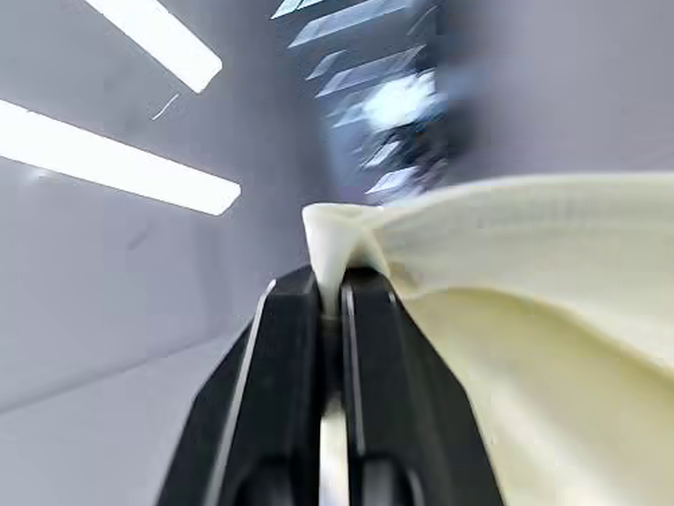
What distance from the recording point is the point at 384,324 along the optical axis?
2.61 inches

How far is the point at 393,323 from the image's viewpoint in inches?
2.61

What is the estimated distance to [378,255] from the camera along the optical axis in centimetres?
8.6

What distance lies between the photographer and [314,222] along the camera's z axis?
88 millimetres

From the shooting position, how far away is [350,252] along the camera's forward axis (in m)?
0.084

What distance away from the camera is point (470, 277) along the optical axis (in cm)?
8.9

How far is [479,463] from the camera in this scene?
0.177 ft

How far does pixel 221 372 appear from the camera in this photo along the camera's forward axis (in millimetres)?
63
